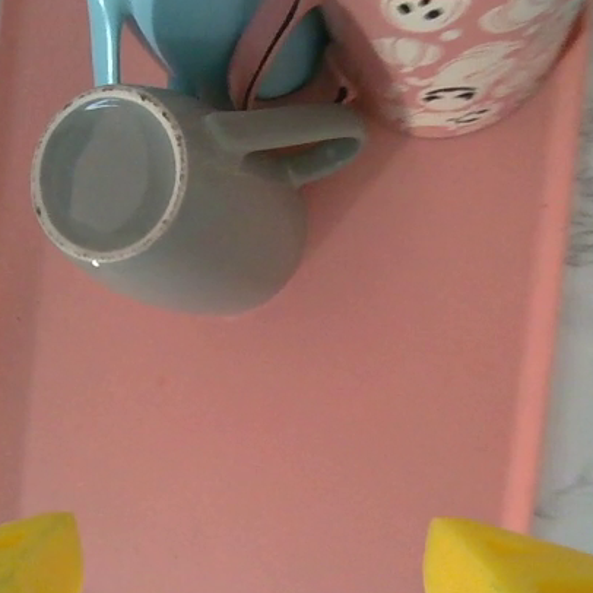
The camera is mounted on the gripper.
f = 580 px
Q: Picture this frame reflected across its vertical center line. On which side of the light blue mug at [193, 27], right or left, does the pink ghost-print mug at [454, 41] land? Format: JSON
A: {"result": "left"}
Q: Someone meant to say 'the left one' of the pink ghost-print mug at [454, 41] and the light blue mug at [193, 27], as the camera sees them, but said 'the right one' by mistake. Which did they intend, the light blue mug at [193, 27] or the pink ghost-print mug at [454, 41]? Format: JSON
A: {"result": "the light blue mug"}
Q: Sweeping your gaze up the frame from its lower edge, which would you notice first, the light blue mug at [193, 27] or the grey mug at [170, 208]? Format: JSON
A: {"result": "the grey mug"}
